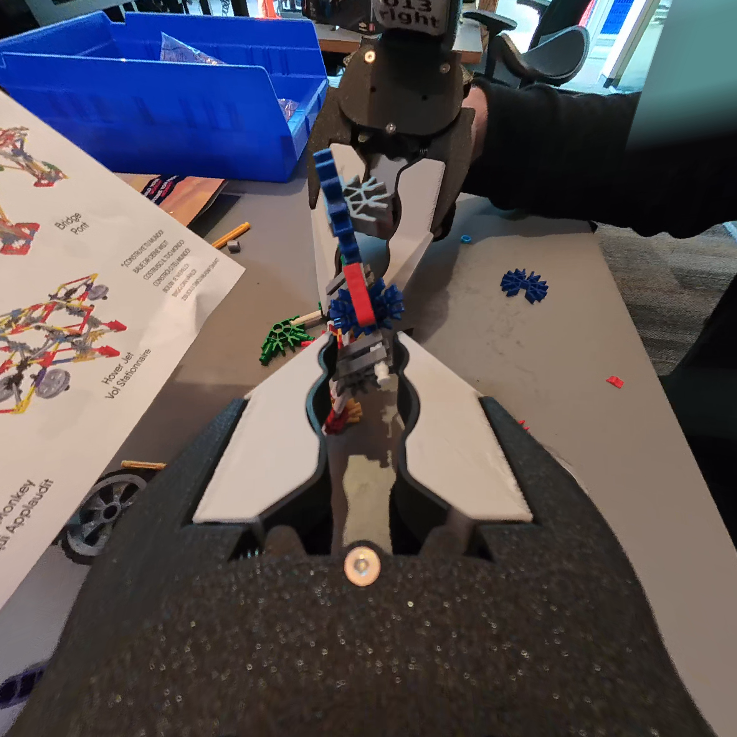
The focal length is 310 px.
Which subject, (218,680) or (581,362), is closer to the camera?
(218,680)

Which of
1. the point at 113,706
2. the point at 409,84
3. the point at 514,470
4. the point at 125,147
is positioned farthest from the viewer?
the point at 125,147

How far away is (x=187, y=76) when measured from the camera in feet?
0.924

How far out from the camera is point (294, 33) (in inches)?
15.62

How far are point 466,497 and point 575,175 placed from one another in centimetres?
35.5

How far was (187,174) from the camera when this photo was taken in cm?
36.6

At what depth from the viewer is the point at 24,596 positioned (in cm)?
14.4

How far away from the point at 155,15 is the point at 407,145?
48.1 centimetres

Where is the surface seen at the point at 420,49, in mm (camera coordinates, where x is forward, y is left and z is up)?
(175, -30, 181)

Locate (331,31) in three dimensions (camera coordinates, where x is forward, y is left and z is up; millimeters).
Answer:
(1229, 149, 1339)

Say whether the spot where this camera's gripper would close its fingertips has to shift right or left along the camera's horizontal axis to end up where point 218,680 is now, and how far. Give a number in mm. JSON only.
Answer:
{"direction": "left", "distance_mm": 20}

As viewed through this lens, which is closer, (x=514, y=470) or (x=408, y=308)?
(x=514, y=470)

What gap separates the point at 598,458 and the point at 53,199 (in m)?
0.284

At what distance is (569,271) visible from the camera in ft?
0.931

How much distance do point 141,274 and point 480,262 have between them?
0.864ft

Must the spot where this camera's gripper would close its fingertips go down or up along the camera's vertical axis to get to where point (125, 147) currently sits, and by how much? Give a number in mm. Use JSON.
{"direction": "up", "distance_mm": 231}

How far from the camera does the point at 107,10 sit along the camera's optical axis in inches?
71.44

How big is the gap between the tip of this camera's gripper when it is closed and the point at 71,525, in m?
0.174

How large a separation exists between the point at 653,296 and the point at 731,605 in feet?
5.595

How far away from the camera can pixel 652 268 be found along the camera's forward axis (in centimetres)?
149.8

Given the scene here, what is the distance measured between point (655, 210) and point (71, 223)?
44.4 centimetres

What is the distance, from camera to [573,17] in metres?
1.388

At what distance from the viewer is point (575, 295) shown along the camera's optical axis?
10.48 inches

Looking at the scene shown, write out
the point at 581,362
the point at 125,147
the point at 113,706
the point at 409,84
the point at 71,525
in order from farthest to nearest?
the point at 125,147, the point at 581,362, the point at 409,84, the point at 71,525, the point at 113,706

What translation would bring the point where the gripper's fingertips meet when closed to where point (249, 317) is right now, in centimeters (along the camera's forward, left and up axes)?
(9.2, 9.4, 2.5)

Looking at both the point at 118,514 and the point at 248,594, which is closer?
the point at 248,594

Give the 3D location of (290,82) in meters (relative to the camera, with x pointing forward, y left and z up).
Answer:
(0.428, 0.109, 0.395)
